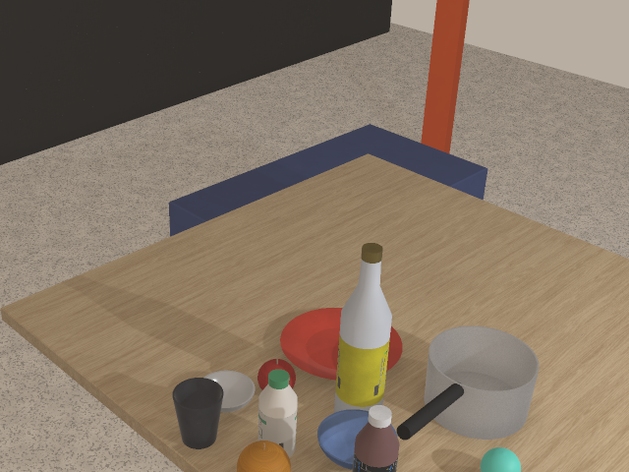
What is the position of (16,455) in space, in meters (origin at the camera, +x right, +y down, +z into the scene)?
(-0.878, 0.647, 2.553)

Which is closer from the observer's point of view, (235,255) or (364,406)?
(364,406)

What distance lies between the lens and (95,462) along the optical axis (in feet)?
8.355

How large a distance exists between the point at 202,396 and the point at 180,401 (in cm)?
3.7

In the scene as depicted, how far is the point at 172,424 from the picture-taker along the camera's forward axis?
1360 mm

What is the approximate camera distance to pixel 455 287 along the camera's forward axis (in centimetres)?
174.4

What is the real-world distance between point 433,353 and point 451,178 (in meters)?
1.348

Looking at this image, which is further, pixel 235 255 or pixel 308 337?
pixel 235 255

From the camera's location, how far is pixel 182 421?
4.228ft

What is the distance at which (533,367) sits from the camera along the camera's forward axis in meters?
1.406

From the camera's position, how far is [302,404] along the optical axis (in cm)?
141.6

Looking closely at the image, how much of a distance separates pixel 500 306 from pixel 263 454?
0.662 m

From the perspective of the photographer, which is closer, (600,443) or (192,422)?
(192,422)

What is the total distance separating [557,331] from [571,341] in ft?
0.111

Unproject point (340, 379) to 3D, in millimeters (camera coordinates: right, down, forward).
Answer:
(40, 220, 1355)

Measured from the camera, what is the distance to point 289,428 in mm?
1280

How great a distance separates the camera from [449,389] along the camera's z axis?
4.301 ft
